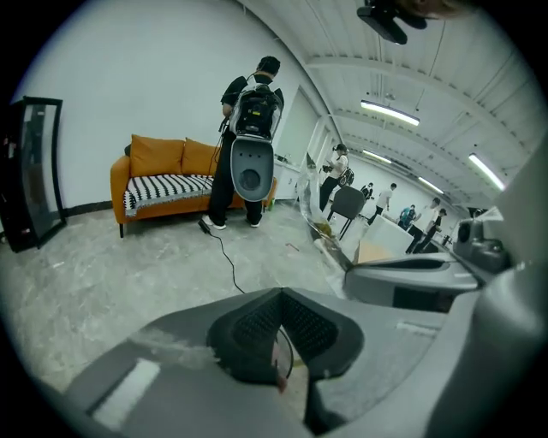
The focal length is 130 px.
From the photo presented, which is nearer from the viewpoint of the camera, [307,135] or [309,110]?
[309,110]

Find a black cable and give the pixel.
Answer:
(224, 253)

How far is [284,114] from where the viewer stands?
6.321 feet

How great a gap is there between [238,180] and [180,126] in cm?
103.1

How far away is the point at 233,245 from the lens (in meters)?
1.041

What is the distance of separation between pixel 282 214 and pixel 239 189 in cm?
128.5

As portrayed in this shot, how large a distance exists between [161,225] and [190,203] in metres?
0.356

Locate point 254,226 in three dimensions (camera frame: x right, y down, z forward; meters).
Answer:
(-0.269, 0.024, 1.437)

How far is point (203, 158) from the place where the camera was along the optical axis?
1183 millimetres

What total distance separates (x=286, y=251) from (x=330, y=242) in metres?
1.125

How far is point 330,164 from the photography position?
7.215 feet

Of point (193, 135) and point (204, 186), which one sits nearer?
point (204, 186)

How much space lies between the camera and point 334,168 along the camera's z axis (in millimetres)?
2192

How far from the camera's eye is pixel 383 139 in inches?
117.43

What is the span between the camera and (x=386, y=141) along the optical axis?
295.2 centimetres

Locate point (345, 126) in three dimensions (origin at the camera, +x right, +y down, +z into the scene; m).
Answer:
(2.210, -3.256, 3.396)

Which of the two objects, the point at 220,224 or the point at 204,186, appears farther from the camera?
the point at 220,224

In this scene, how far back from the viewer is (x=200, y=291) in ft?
1.975
